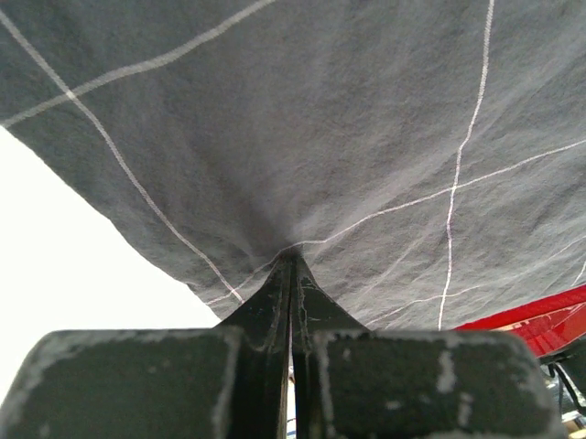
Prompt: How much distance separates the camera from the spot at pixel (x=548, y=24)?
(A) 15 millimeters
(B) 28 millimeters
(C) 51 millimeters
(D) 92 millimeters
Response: (D)

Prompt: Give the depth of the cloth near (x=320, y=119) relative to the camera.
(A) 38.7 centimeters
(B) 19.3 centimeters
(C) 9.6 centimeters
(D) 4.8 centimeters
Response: (C)

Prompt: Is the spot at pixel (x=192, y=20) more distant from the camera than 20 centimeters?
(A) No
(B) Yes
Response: (A)

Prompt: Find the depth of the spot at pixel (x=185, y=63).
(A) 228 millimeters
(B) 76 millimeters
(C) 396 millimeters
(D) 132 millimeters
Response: (B)

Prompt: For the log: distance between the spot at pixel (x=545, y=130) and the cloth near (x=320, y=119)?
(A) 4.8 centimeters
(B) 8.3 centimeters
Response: (B)

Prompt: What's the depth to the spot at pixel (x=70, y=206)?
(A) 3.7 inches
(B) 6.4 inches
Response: (A)

